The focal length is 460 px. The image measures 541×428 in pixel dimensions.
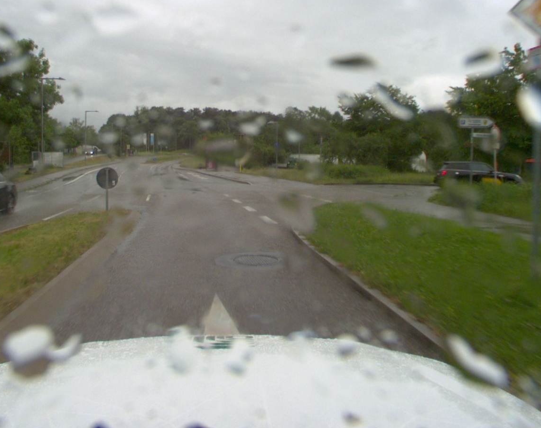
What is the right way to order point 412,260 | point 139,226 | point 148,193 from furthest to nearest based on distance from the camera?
point 148,193
point 139,226
point 412,260

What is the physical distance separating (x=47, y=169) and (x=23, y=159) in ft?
69.7

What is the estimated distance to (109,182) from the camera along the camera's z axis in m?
12.2

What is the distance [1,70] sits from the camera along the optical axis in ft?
104

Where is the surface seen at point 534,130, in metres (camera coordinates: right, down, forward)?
(16.78, -5.51, 32.00)

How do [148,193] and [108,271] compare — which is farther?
[148,193]

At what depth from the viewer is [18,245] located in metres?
7.13

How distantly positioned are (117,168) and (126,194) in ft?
32.0

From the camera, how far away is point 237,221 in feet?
39.5

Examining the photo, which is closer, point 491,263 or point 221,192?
point 491,263

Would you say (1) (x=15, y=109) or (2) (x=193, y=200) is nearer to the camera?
(2) (x=193, y=200)

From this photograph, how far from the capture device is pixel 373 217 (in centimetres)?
1050

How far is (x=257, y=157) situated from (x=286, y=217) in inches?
2176

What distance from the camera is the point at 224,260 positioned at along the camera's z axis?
7153 mm

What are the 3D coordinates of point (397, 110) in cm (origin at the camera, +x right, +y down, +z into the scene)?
(1007, -841, 3853)

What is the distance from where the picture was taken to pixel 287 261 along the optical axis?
7.19 m

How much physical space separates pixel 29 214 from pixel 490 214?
12722 mm

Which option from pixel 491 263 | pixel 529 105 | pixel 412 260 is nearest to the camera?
pixel 491 263

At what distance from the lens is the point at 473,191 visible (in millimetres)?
14883

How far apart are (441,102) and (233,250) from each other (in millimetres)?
13139

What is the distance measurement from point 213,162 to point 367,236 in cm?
6164

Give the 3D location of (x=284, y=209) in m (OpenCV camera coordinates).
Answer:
(0.33, -0.16, 14.77)

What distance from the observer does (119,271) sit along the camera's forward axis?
256 inches
